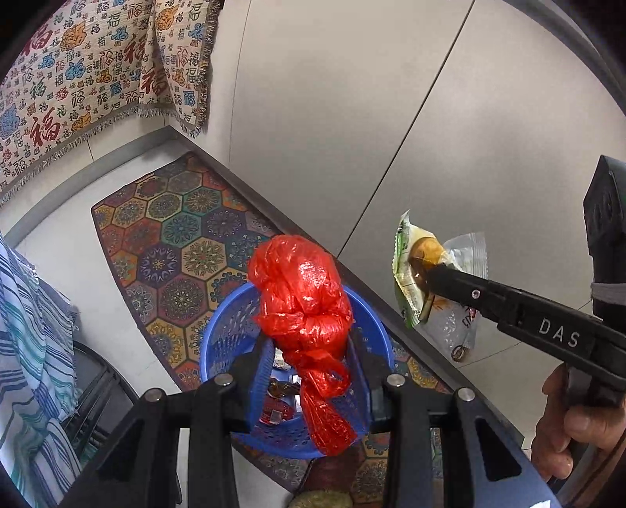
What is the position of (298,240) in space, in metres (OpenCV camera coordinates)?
(-0.005, -0.014, 0.115)

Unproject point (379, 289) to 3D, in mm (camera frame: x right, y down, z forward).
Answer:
(158, 46, 513)

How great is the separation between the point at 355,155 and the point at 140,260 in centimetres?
56.6

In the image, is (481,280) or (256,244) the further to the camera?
(256,244)

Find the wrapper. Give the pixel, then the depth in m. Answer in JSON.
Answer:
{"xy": [419, 274], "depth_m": 0.132}

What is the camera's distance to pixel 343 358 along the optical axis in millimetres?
104

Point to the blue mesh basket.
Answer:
[219, 332]

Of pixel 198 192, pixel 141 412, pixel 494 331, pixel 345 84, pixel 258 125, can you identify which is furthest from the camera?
pixel 198 192

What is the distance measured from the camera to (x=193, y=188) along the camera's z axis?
689mm

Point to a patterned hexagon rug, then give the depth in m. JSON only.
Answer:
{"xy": [176, 242], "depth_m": 0.572}

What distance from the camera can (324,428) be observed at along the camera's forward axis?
9.3cm

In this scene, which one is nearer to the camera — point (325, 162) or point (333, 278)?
point (333, 278)

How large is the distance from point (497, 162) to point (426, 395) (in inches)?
12.18

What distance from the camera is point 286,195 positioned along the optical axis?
0.53 meters

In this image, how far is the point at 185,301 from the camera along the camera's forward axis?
49.9 cm

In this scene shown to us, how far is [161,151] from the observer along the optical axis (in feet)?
2.49

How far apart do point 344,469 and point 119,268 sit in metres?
0.71

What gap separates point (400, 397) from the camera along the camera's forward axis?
0.06 m

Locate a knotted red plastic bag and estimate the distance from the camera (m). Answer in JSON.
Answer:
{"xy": [301, 297], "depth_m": 0.100}

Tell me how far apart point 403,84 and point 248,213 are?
0.55m

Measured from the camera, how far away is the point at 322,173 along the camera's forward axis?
428mm
